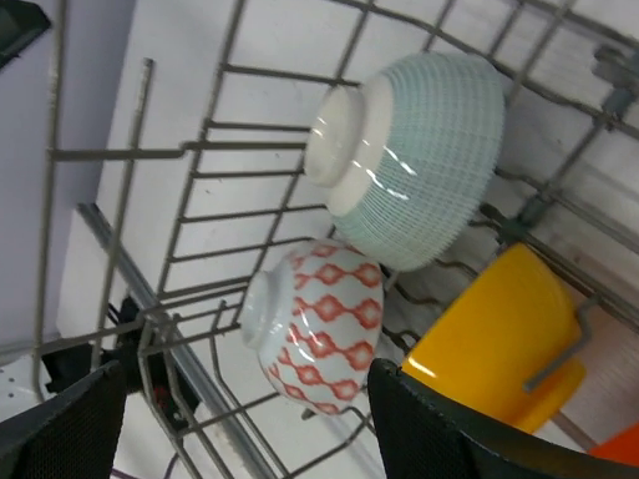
Does the hand's line of travel pass the patterned bowl at (405, 145) at a distance of 3 cm or less? Return a boolean.
=> false
In the left-right direction, how far is the yellow bowl at (512, 322) from the fingers? Round it.
=> The lateral move that lines the hand up with the yellow bowl at (512, 322) is 11 cm to the right.
Report the distance the yellow bowl at (512, 322) lies ahead of the fingertips along the gripper's heading. Round it.
=> The remaining forward travel before the fingers are even with the yellow bowl at (512, 322) is 4 cm.
What's the remaining forward stroke to the patterned bowl at (405, 145)? Round it.
=> The forward offset of the patterned bowl at (405, 145) from the gripper's fingertips along the gripper's pointing direction is 11 cm.
